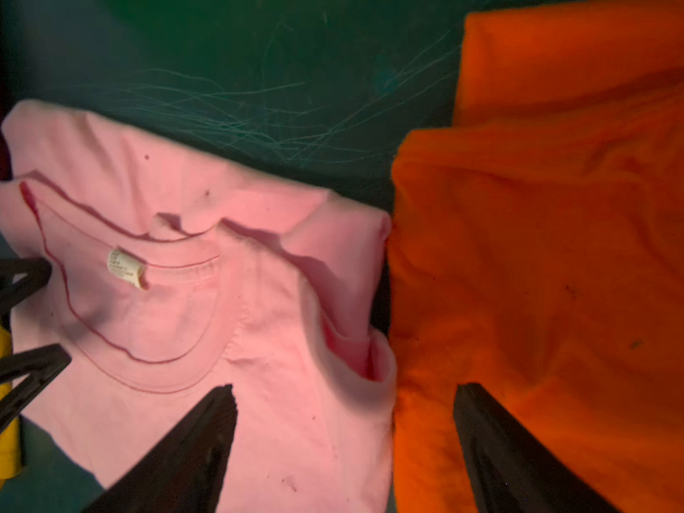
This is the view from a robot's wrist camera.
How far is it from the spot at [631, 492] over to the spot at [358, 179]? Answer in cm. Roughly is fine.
15 cm
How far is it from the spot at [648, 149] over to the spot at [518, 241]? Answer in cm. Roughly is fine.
5 cm
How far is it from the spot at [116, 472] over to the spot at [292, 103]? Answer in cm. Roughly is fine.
27 cm
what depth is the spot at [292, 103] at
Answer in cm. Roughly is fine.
15 cm
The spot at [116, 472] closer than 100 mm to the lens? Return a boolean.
false
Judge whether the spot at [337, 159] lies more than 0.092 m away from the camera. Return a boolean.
true
